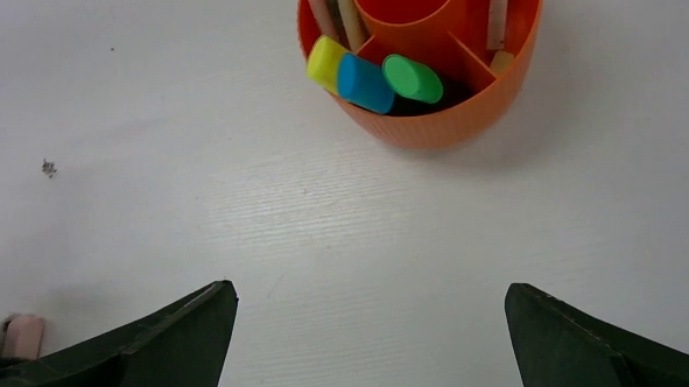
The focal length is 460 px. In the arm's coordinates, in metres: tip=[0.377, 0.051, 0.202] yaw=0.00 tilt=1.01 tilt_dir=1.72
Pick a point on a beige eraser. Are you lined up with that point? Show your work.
Beige eraser: at (23, 337)
Spot straight below the gripper: (435, 290)
Gap right in the picture ≈ -0.365 m
Gap up in the picture ≈ -0.041 m
Picture right, in the arm's axes = (cos(yaw), sin(yaw)) = (cos(0.00), sin(0.00)) = (1.000, 0.000)
Picture up, in the arm's axes = (-sin(yaw), cos(yaw)) = (0.000, 1.000)
Move = gap right × picture right + gap up × picture up = -0.365 × (1.000, 0.000) + (-0.041) × (0.000, 1.000) = (-0.365, -0.041) m
Goal = tip + move = (0.377, 0.051) + (-0.365, -0.041) = (0.012, 0.010) m
Distance to move = √((-0.365)² + (-0.041)²) = 0.367 m
Lined up (within 0.02 m)? 0.367 ≥ 0.02, so no
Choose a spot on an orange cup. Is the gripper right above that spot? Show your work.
Orange cup: at (450, 19)
Spot straight below the gripper: (435, 290)
Gap right in the picture ≈ 0.023 m
Gap up in the picture ≈ 0.149 m
Picture right, in the arm's axes = (cos(yaw), sin(yaw)) = (cos(0.00), sin(0.00)) = (1.000, 0.000)
Picture up, in the arm's axes = (-sin(yaw), cos(yaw)) = (0.000, 1.000)
Move = gap right × picture right + gap up × picture up = 0.023 × (1.000, 0.000) + 0.149 × (0.000, 1.000) = (0.023, 0.149) m
Goal = tip + move = (0.377, 0.051) + (0.023, 0.149) = (0.400, 0.200) m
Distance to move = √(0.023² + 0.149²) = 0.151 m
Lined up (within 0.02 m)? 0.151 ≥ 0.02, so no
